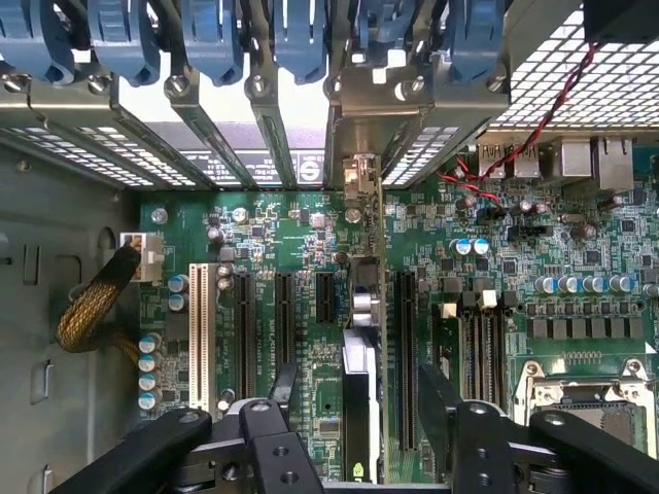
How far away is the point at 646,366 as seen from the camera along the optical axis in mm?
213

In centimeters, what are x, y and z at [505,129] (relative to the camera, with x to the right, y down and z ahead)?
(7.9, -5.5, 18.0)

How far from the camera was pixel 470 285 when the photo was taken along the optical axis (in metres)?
0.211

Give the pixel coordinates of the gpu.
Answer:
(359,340)

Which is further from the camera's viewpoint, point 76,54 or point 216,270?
point 216,270

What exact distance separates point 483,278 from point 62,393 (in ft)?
0.644

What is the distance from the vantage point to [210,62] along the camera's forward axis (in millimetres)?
93

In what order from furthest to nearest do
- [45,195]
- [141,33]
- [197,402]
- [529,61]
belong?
[197,402] > [45,195] > [529,61] > [141,33]

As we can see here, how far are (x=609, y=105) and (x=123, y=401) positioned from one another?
0.248 m

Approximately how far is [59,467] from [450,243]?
197 mm

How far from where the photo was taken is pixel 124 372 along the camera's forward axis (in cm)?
19.8

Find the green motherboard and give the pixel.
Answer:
(269,236)

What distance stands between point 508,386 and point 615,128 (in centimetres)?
13.4

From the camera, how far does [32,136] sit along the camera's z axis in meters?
0.119

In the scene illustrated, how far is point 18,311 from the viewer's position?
0.134 meters

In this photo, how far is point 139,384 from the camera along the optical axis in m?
0.197

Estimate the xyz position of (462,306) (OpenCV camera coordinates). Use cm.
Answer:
(6.5, 2.6, 19.5)

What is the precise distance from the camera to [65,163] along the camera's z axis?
148 millimetres

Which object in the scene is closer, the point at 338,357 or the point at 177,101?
the point at 177,101
